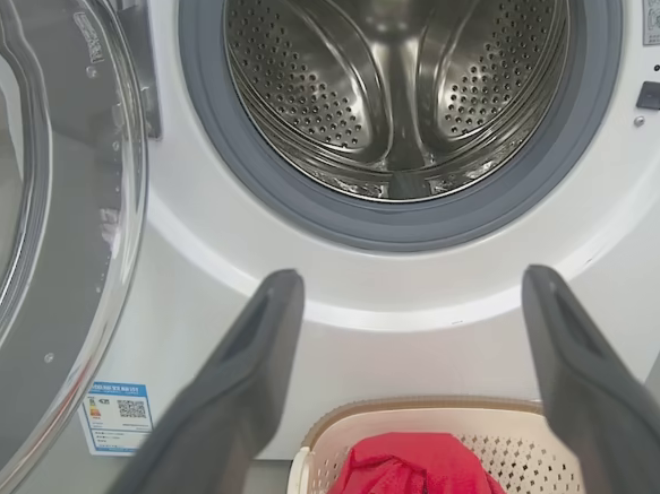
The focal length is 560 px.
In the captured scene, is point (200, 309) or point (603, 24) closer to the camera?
point (603, 24)

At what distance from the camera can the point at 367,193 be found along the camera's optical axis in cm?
51.9

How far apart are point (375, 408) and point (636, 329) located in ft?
0.871

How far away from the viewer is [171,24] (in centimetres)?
39.9

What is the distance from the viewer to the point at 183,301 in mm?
514

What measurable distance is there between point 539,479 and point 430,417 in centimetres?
13.8

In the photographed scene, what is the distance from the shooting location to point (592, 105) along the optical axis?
0.409 meters

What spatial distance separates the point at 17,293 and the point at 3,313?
0.012 m

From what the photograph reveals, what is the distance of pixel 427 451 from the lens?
495 millimetres

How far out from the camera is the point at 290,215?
0.482m

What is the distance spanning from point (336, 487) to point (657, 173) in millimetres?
388

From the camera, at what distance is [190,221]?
1.606 feet

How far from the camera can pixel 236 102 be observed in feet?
1.442

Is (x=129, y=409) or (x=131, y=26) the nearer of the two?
(x=131, y=26)

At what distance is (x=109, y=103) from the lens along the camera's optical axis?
27.5cm

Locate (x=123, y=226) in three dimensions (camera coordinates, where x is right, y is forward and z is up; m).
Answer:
(-0.103, 0.296, 0.011)

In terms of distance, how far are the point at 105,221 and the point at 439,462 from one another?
1.127ft

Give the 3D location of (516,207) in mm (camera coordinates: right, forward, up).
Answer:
(163, 464, 33)

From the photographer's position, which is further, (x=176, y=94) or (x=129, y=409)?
(x=129, y=409)

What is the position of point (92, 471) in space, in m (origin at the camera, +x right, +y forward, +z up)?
(-0.247, 0.641, -0.237)

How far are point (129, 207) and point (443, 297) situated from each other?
316 mm
